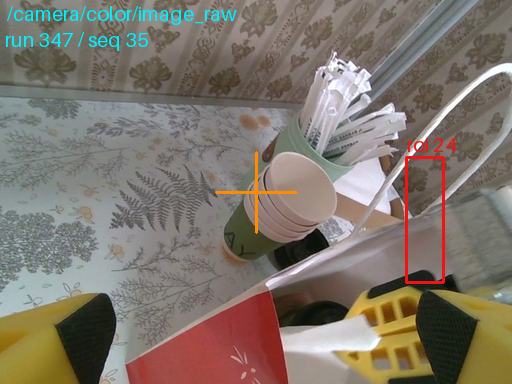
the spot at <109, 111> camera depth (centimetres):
45.1
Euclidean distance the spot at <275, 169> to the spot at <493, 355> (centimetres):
28.4
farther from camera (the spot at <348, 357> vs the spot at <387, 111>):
spot at <387, 111>
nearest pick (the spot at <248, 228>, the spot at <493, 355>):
spot at <493, 355>
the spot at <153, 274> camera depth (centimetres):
36.5
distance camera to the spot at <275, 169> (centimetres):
34.1
